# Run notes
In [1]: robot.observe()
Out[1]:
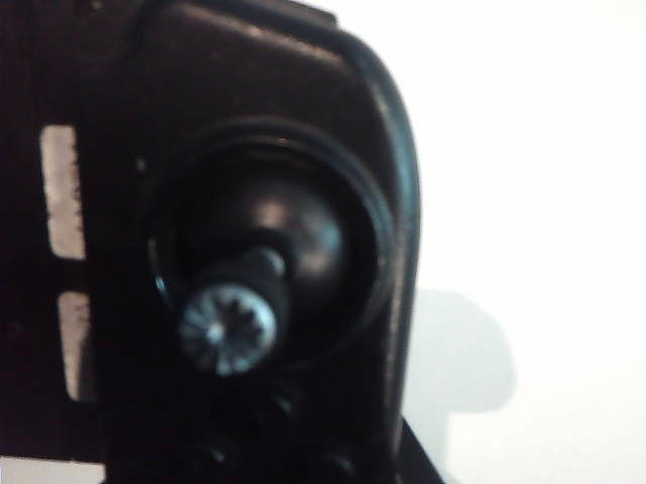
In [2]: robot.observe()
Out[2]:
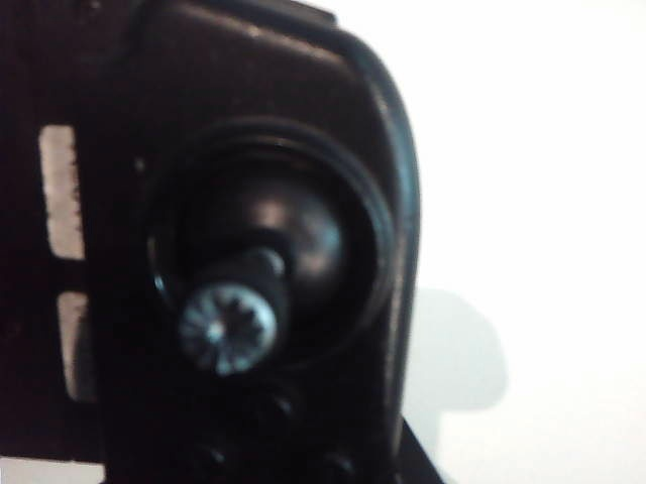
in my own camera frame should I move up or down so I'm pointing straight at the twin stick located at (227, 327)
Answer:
Up
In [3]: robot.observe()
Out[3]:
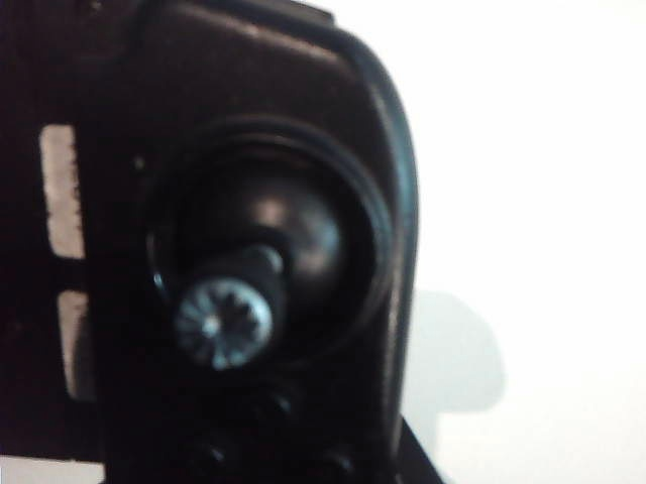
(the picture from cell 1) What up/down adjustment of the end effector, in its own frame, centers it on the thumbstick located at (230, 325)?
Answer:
1.7 in up
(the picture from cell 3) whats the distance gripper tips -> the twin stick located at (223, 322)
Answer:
1.9 in
